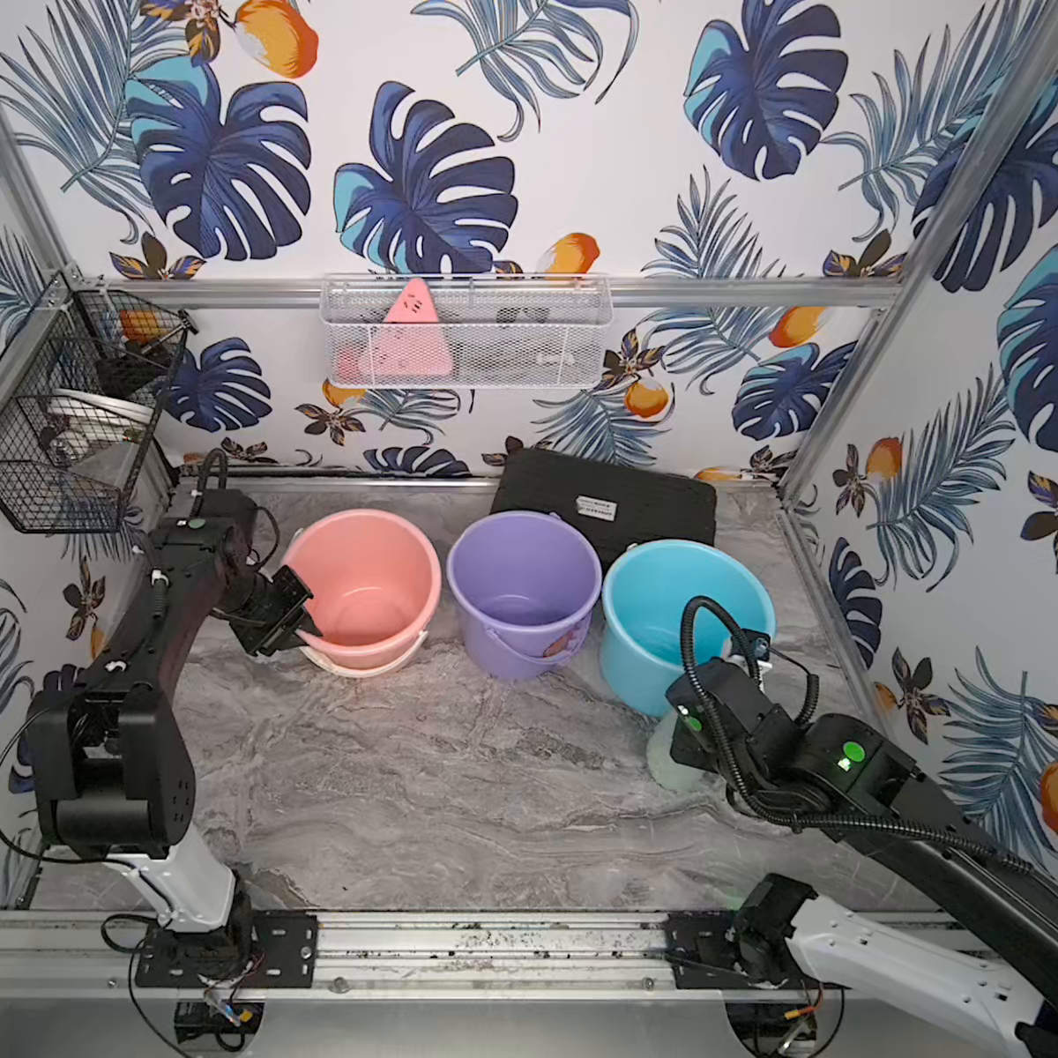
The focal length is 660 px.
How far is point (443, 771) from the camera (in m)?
0.899
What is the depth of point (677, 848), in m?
0.836
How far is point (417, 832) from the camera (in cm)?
85.1
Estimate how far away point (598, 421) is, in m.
1.164
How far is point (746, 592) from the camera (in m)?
0.875
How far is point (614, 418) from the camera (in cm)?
115.7
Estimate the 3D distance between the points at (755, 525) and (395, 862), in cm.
84.4
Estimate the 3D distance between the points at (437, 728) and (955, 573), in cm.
72.4
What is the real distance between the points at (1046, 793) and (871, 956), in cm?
34.0
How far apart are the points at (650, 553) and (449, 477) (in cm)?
49.3
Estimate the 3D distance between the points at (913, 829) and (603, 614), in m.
0.437
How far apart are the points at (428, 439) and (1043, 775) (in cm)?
95.6
